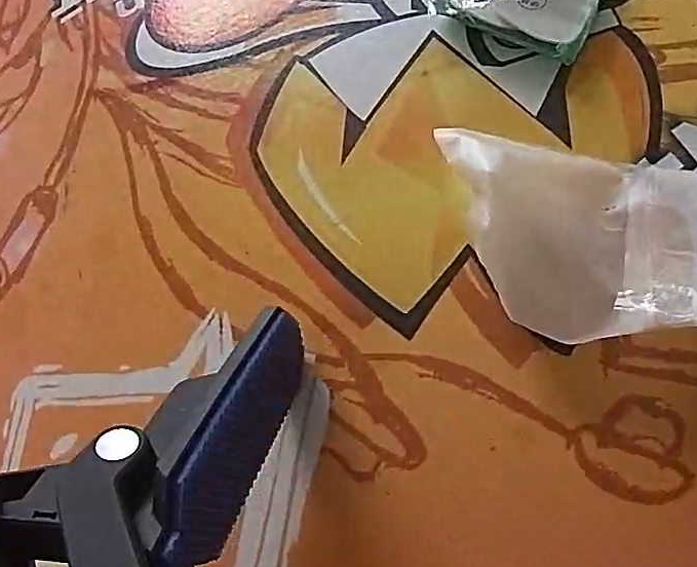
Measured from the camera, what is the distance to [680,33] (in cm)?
13.7

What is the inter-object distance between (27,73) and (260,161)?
0.104 m

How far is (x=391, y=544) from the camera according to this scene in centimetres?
11.3

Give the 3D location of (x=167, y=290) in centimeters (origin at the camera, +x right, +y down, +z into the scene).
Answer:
(-4.2, 0.3, 14.3)

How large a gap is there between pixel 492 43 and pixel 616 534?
0.119 meters

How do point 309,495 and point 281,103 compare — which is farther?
point 281,103

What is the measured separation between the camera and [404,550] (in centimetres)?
11.2

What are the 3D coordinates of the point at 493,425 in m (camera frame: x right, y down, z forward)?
(0.026, 0.028, 0.117)

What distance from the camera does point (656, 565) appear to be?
3.92 inches

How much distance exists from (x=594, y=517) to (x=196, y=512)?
0.070 m

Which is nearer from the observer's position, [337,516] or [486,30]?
[337,516]

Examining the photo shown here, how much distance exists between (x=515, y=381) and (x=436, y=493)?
0.027 m

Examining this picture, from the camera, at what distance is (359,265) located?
0.442ft

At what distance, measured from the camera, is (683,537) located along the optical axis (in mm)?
100

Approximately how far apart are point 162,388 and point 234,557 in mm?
39

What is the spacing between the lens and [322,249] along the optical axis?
13.8 cm

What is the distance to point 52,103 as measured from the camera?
178 mm

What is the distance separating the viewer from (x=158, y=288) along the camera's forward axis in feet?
0.473

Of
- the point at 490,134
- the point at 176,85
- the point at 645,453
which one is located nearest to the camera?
the point at 645,453

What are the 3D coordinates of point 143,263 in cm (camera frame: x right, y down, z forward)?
(-5.0, -0.3, 14.8)

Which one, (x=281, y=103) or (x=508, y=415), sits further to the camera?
(x=281, y=103)

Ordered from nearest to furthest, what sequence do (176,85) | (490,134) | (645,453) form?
(645,453) → (490,134) → (176,85)

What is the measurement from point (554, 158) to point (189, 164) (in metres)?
0.090
